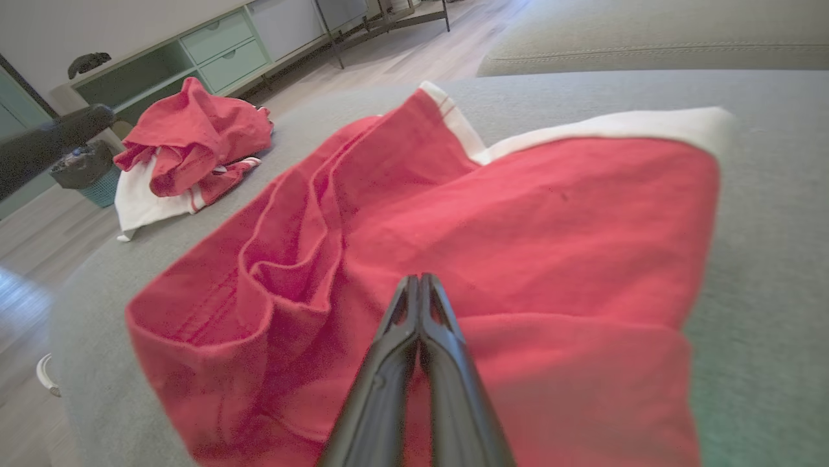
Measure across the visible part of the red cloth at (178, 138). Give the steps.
Real size: about 14.3 cm
Edge pixels: (121, 169), (246, 102)
Apparent size = sqrt((246 - 121)^2 + (169 - 102)^2) = 142 px
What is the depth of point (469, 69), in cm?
145.2
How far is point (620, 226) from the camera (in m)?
0.10
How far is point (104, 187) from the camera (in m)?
1.50
